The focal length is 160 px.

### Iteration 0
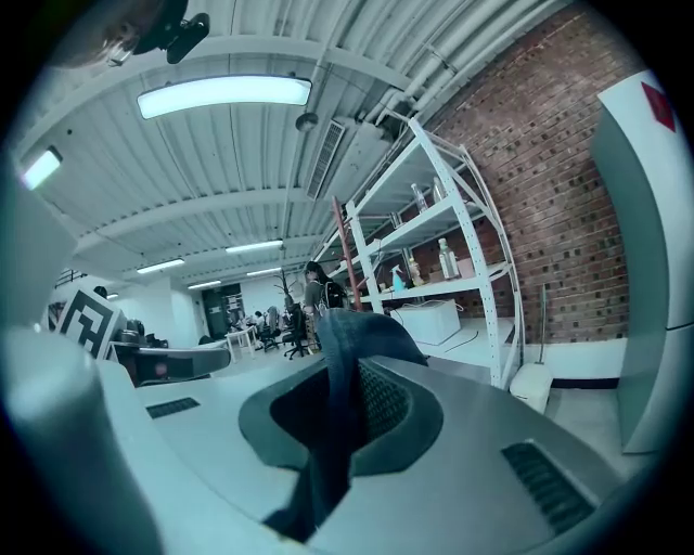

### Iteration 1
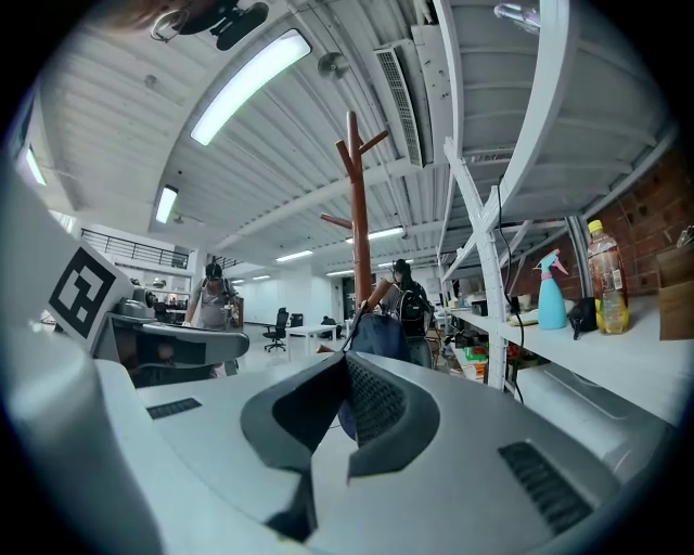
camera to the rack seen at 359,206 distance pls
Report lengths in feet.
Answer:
1.1ft.
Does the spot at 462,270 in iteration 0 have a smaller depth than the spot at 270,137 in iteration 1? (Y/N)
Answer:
Y.
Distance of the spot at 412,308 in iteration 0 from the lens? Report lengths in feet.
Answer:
3.9ft.
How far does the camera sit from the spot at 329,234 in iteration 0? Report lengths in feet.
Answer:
12.6ft.
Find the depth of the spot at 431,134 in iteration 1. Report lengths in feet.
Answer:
3.9ft.
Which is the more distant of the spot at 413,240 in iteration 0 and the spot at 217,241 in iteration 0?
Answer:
The spot at 217,241 in iteration 0.
